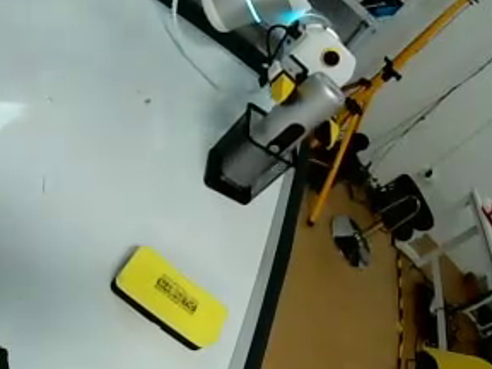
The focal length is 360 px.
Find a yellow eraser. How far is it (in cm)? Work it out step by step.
Pixel: (156, 289)
Edge pixels: (126, 265), (218, 337)
Apparent size = sqrt((218 - 126)^2 + (337 - 265)^2) = 117 px
Physical size ≈ 11.2 cm
Depth = focal length * physical size / apparent size = 360 * 11.2 / 117 = 34.5 cm
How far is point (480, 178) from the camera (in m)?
2.426
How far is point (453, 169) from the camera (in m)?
2.478
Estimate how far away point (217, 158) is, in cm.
48.7
